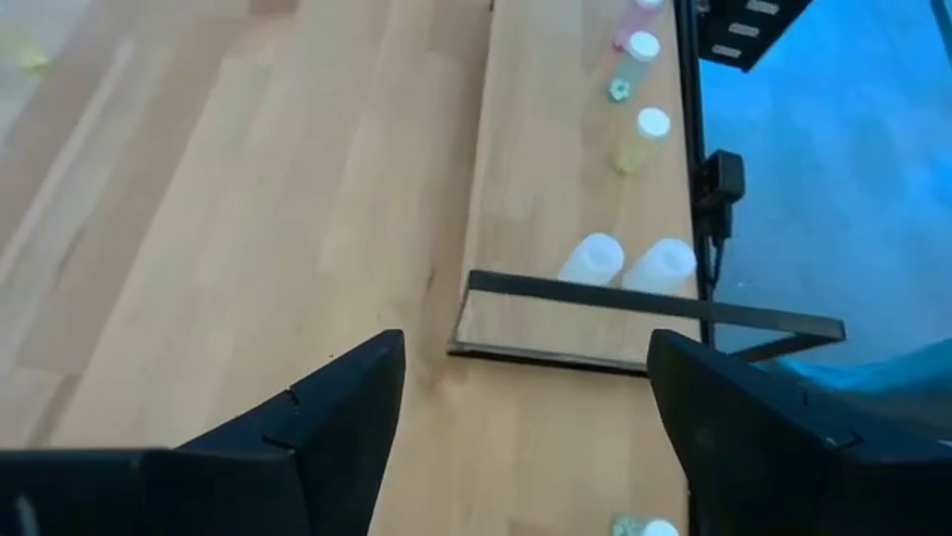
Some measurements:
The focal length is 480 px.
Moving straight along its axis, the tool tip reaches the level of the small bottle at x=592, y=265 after 0.21 meters.
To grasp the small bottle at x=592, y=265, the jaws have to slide right.
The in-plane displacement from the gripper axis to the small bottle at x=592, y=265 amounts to 0.07 meters right and 0.05 meters down.
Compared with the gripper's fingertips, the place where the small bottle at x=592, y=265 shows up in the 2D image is higher.
